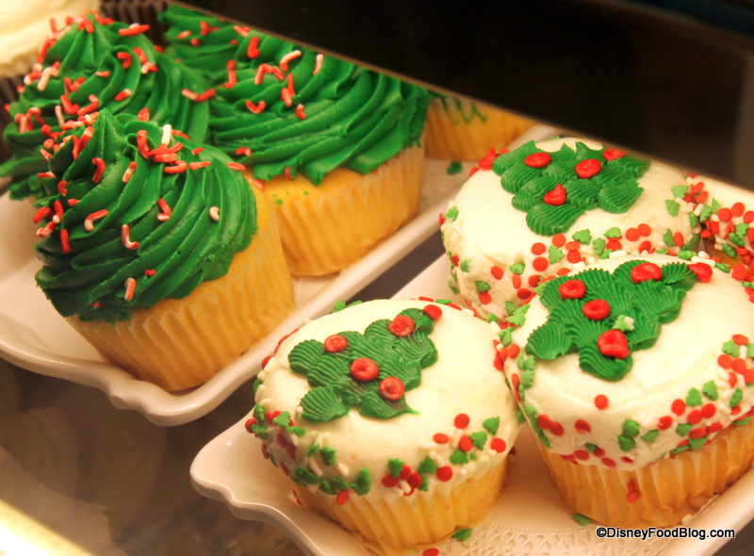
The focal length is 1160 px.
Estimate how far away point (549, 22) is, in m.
0.234
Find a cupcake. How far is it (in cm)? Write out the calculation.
Position in the image: (157, 250)
Opposite edges: (67, 133), (238, 353)
Size in pixels = √((238 - 67)² + (353 - 133)²) = 279 px
Physical size ≈ 9.1 cm
Depth = focal length × physical size / size in pixels = 1160 × 9.1 / 279 = 37.8 cm
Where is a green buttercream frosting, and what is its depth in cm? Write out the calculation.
Position in the image: (139, 210)
Opposite edges: (38, 272), (243, 180)
Size in pixels = √((243 - 38)² + (272 - 180)²) = 225 px
Physical size ≈ 7.2 cm
Depth = focal length × physical size / size in pixels = 1160 × 7.2 / 225 = 37.1 cm
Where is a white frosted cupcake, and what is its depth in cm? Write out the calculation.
Position in the image: (559, 218)
Opposite edges: (446, 248), (685, 184)
Size in pixels = √((685 - 446)² + (248 - 184)²) = 247 px
Physical size ≈ 7.8 cm
Depth = focal length × physical size / size in pixels = 1160 × 7.8 / 247 = 36.6 cm
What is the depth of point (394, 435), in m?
0.315
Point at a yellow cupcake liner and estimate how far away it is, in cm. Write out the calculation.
Position in the image: (203, 318)
Opposite edges: (122, 367), (286, 269)
Size in pixels = √((286 - 122)² + (367 - 269)²) = 191 px
Physical size ≈ 6.4 cm
Depth = focal length × physical size / size in pixels = 1160 × 6.4 / 191 = 38.9 cm
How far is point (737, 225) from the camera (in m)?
0.352
